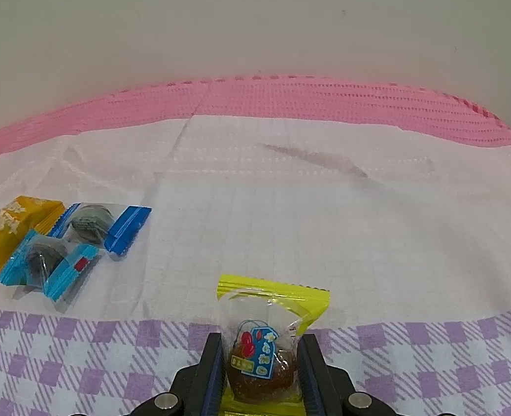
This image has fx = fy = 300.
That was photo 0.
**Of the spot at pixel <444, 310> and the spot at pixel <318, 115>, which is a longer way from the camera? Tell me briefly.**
That would be the spot at pixel <318, 115>.

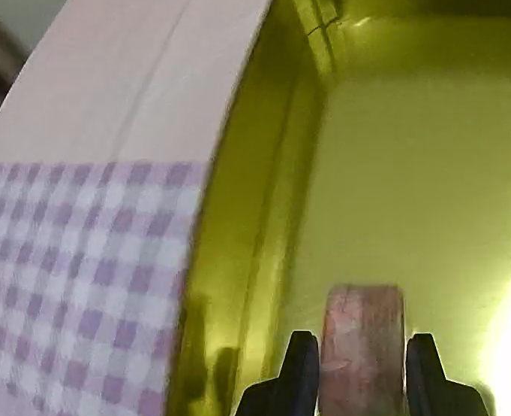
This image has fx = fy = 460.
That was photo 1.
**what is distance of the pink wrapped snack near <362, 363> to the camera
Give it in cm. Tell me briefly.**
Looks like 10.6 centimetres.

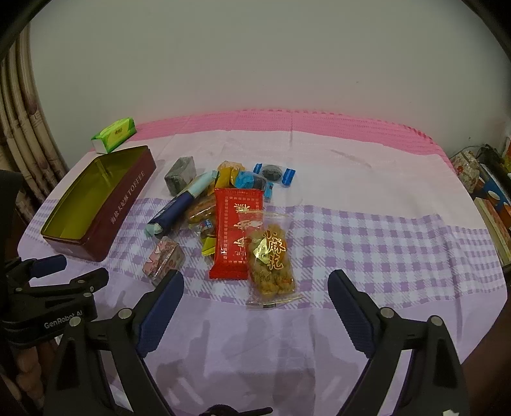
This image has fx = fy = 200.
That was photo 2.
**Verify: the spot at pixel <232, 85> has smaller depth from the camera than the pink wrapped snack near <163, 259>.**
no

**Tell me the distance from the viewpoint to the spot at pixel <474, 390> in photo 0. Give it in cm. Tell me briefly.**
Somewhere near 9.2 centimetres.

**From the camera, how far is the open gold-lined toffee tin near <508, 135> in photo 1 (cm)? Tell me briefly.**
Close to 18.2 centimetres.

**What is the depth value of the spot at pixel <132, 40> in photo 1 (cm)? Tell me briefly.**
Somewhere near 32.6 centimetres.

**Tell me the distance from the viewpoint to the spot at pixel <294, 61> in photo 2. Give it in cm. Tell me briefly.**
I'd say 40.2 centimetres.

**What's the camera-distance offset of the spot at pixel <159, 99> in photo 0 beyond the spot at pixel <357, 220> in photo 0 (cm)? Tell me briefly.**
That's about 18.9 centimetres.

